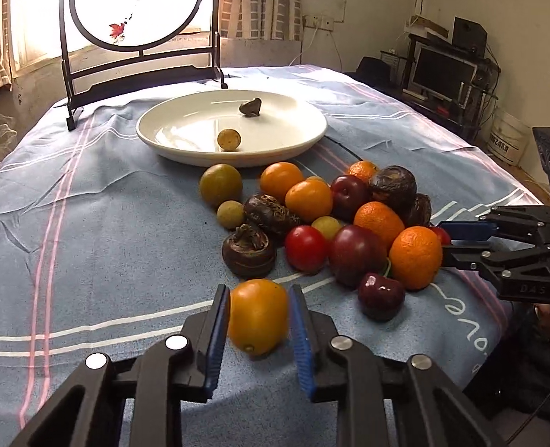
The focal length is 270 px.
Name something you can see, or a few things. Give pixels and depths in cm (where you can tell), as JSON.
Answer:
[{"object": "white plate", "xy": [158, 134]}, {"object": "small orange fruit", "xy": [257, 316], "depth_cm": 12.1}]

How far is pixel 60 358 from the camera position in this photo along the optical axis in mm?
110

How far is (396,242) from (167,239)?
6.80 inches

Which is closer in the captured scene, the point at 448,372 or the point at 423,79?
the point at 448,372

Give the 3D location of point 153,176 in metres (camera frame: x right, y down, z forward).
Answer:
(-0.125, -0.049, 0.251)

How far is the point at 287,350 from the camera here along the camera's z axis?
133 mm

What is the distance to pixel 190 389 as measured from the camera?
6.0 centimetres

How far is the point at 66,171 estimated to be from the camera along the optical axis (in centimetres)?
26.2

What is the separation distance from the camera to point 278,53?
3.861ft

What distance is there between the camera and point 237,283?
0.177 metres

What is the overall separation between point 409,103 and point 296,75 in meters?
0.674

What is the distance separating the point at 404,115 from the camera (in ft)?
1.674

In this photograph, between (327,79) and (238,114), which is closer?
(238,114)

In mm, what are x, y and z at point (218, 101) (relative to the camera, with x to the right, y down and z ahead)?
(-95, -209, 413)

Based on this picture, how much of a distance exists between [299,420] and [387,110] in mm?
604

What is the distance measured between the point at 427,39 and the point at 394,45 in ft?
0.968

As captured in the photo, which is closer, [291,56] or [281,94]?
[281,94]

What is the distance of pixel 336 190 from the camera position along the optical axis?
0.225m
